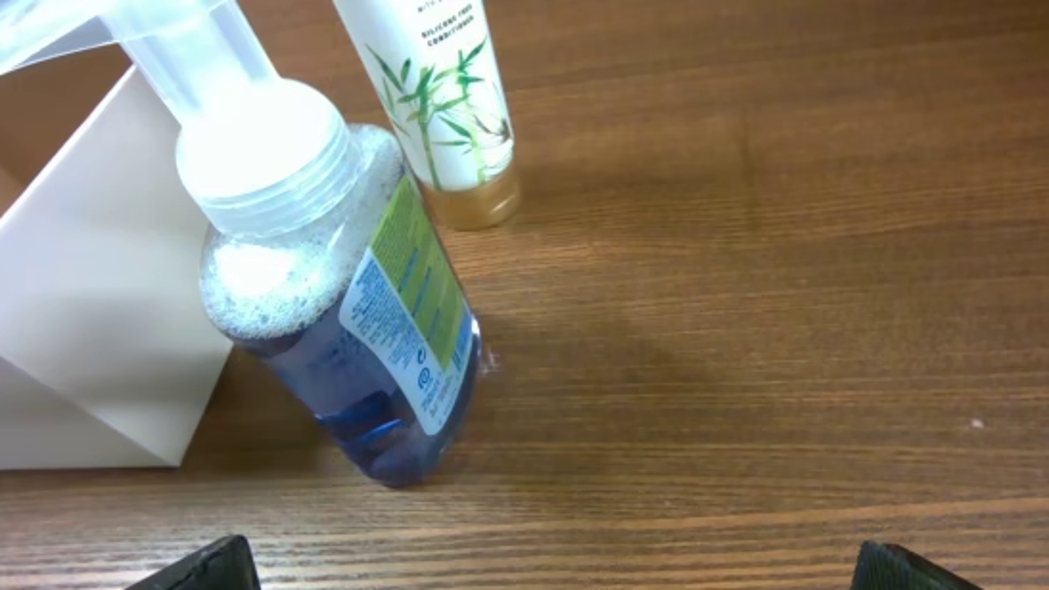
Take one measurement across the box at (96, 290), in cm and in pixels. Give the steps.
Actual span ≈ 13.8 cm
Endpoints: (96, 108), (96, 466)
Span in the image = 466 - 108 = 358 px
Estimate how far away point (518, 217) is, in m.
0.31
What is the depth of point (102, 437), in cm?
23.2
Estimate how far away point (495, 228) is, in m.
0.31
